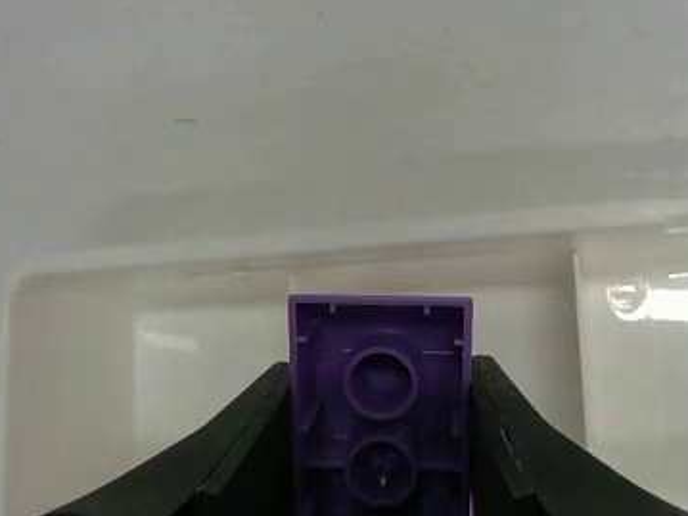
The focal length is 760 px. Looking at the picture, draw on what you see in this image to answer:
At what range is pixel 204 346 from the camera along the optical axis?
0.285 metres

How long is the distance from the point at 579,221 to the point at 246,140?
0.481 ft

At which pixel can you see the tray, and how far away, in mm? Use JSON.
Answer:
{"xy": [10, 369], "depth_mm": 239}

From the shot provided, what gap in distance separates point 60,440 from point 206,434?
0.564 feet

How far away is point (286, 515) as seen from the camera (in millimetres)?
122

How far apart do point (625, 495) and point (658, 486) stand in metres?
0.172

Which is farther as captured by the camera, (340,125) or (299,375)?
(340,125)

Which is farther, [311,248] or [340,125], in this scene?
[340,125]

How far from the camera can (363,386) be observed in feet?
0.427

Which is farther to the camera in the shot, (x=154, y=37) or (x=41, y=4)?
(x=41, y=4)

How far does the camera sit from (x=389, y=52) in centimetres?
28.3

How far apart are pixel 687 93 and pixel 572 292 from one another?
7.8 cm

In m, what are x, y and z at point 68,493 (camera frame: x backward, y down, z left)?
(-0.255, 0.078, 0.090)

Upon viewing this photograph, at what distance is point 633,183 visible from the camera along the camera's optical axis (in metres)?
0.247

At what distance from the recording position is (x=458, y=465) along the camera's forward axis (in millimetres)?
128

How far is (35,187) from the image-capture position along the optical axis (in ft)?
1.064

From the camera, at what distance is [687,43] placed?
0.249 m

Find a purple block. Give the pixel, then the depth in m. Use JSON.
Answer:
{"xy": [380, 484], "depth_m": 0.129}

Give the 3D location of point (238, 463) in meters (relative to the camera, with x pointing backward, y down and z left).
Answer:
(-0.093, 0.025, 0.013)
